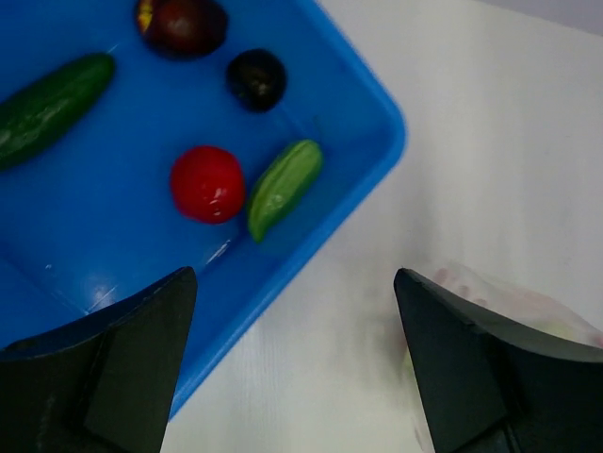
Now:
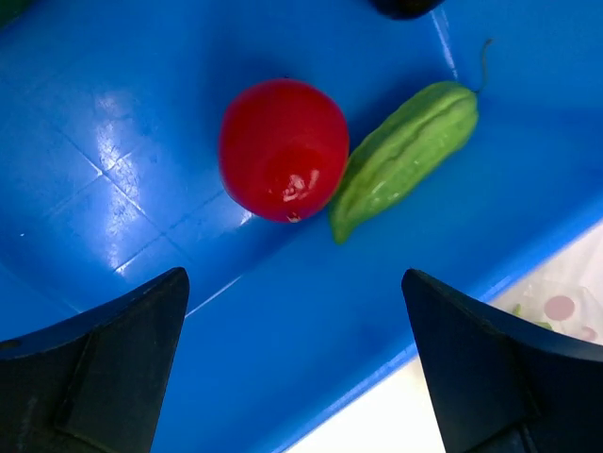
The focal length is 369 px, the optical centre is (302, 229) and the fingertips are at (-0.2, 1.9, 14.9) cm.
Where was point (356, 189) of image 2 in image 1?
[258, 202]
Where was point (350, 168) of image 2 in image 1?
[253, 193]
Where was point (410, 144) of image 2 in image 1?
[282, 171]
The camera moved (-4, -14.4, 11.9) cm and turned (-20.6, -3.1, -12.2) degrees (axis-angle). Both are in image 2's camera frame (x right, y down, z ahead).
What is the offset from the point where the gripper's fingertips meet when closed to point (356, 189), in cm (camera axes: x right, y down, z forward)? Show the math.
Match in image 1: (258, 202)
Lens distortion: small
Corrected for the turn = (258, 202) rotated by (20.6, 3.1, 12.2) degrees = (297, 52)
Disparity in y = 52 − 189 = -137 px
Pixels from centre = 52 − 229 = -177 px
Depth = (focal length × move down − pixels from centre × move ahead) / disparity = (369 × (-14.4) − (-177) × 11.9) / (-137) = (-5313.6 − (-2106.3)) / (-137) = -3207.3 / (-137) = 23.4 cm
Right of the camera = (x − centre x) × depth / focal length = (356 − 302) × 23.4 / 369 = 3.4 cm
Down from the camera = (y − centre y) × depth / focal length = (189 − 229) × 23.4 / 369 = -2.5 cm
Offset = (right, down, depth) − fingertips = (3.4, -2.5, 23.4) − (-0.2, 1.9, 14.9) = (3.6, -4.4, 8.5) cm
If I closed now, would that point be between the fingertips? no
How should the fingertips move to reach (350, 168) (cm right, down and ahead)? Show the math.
Match in image 1: (253, 193)
Lens distortion: small
Corrected for the turn = (253, 193) rotated by (20.6, 3.1, 12.2) degrees = (294, 40)
Disparity in y = 40 − 168 = -128 px
Pixels from centre = 40 − 229 = -189 px
Depth = (focal length × move down − pixels from centre × move ahead) / disparity = (369 × (-14.4) − (-189) × 11.9) / (-128) = (-5313.6 − (-2249.1)) / (-128) = -3064.5 / (-128) = 23.9 cm
Right of the camera = (x − centre x) × depth / focal length = (350 − 302) × 23.9 / 369 = 3.1 cm
Down from the camera = (y − centre y) × depth / focal length = (168 − 229) × 23.9 / 369 = -4.0 cm
Offset = (right, down, depth) − fingertips = (3.1, -4.0, 23.9) − (-0.2, 1.9, 14.9) = (3.3, -5.9, 9.0) cm
If I closed now, would that point be between the fingertips? no
